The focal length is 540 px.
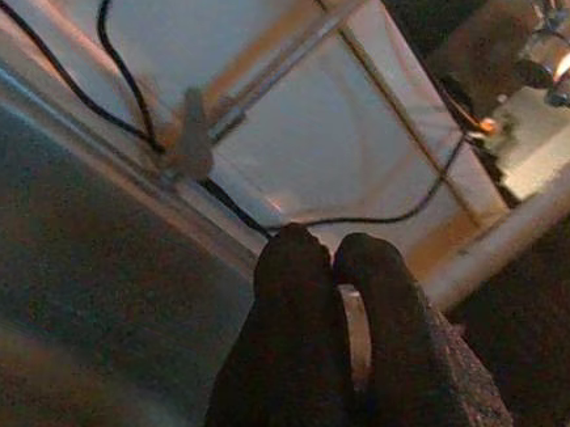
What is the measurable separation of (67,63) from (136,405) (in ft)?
0.988

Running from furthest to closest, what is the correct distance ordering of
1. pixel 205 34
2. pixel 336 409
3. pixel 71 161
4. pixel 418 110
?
1. pixel 418 110
2. pixel 205 34
3. pixel 71 161
4. pixel 336 409

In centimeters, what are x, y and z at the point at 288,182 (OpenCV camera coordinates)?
(0.4, -3.2, 56.0)

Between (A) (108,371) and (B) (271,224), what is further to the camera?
(B) (271,224)

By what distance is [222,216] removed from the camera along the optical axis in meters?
0.507

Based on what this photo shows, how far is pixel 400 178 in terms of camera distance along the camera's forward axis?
23.77 inches

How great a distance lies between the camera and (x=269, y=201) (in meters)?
0.564

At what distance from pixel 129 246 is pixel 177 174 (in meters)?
0.073

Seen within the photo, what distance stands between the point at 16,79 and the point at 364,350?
356mm

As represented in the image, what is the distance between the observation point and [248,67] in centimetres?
46.2

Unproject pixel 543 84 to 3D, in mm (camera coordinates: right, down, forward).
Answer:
(137, -68, 282)

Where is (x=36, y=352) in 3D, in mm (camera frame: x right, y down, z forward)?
(-200, 113, 424)

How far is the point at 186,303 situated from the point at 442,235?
0.357m

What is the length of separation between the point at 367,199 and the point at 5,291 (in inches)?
14.90

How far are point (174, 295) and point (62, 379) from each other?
114 mm

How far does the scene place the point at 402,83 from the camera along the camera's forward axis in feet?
1.654

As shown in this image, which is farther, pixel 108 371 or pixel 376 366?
pixel 108 371

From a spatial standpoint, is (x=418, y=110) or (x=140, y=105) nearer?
(x=140, y=105)

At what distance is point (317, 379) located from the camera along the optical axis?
0.204 feet

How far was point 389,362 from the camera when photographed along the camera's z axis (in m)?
0.066

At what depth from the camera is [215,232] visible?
47.4 cm

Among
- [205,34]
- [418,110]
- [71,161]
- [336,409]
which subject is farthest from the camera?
[418,110]

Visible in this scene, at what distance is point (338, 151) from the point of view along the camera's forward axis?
0.556m
